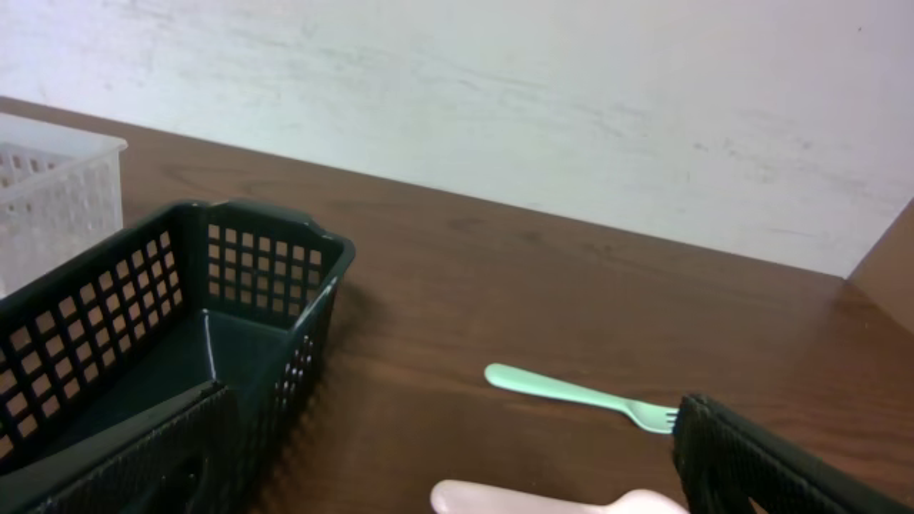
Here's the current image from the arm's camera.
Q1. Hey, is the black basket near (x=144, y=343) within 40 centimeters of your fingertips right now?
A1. yes

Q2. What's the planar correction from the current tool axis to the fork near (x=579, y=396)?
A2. right by 9.2 centimeters and down by 16.7 centimeters

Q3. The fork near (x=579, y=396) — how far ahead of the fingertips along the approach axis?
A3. 19.8 centimeters

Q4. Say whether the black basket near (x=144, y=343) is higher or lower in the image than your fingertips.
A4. higher

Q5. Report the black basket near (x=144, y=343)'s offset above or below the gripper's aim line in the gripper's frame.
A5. down by 10.1 centimeters

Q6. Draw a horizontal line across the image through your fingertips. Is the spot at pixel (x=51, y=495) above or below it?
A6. below

